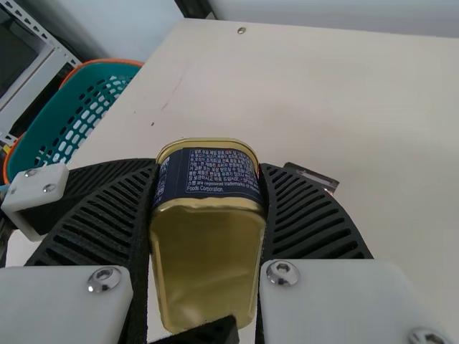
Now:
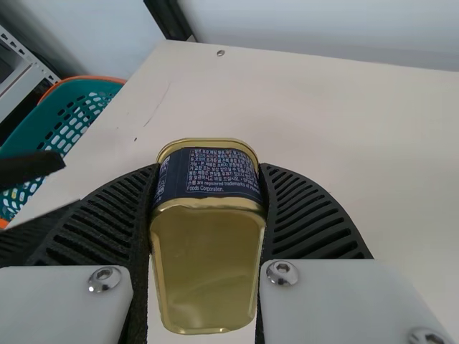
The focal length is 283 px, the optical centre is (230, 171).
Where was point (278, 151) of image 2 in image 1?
[302, 138]
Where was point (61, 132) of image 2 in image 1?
[82, 117]
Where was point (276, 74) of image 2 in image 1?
[301, 52]
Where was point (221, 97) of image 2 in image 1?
[241, 79]
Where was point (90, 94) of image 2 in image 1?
[109, 78]
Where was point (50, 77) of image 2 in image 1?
[72, 61]
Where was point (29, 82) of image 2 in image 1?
[52, 67]
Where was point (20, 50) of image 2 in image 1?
[43, 34]
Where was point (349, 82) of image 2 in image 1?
[385, 59]
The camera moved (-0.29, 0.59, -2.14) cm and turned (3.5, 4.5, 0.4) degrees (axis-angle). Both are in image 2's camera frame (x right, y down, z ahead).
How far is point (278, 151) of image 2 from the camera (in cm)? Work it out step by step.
In image 1: (302, 138)
Lens distortion: small
Corrected for the turn = (302, 138) rotated by (-3.5, -4.5, -0.4) degrees = (278, 155)
Disparity in y = 155 - 151 = 4 px, too small to triangulate
Depth by eye ≈ 35.3 cm
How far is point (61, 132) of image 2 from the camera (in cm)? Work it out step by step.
In image 1: (82, 117)
Lens distortion: small
Corrected for the turn = (82, 117) rotated by (-3.5, -4.5, -0.4) degrees = (54, 134)
Disparity in x = 54 - 61 = -7 px, too small to triangulate
Depth by eye ≈ 74.9 cm
